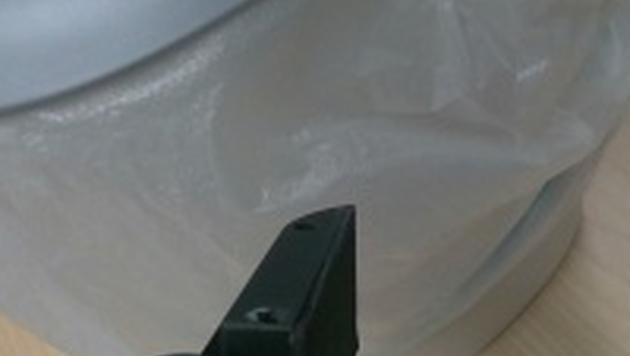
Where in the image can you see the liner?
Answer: x=401, y=67
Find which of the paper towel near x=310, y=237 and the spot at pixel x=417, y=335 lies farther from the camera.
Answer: not visible
